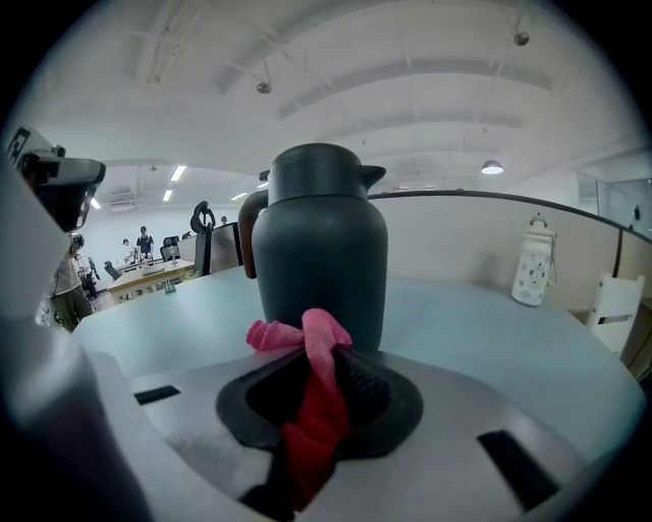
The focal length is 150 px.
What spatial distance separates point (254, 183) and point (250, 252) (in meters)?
6.203

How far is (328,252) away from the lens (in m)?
0.097

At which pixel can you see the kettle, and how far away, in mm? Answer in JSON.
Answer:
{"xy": [321, 250], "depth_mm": 96}

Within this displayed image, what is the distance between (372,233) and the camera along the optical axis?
4.08 inches

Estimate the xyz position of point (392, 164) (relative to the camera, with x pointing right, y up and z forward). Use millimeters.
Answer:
(2380, 3581, 4605)

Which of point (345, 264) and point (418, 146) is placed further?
point (418, 146)

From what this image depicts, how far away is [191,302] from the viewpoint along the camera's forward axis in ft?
1.181

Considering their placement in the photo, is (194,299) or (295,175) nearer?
(295,175)

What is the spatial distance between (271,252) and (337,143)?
16.491 ft

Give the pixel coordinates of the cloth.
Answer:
(311,409)

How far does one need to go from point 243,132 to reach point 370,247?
147.20 inches

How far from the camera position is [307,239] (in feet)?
0.314

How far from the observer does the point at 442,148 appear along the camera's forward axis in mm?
3261

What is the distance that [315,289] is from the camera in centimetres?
10.3

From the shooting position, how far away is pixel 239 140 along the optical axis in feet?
7.277

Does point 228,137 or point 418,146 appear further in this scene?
point 418,146

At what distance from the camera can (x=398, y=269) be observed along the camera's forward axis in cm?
44.2

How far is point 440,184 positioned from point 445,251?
22.443ft

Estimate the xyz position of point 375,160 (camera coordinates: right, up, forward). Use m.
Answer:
(1.676, 3.534, 4.433)
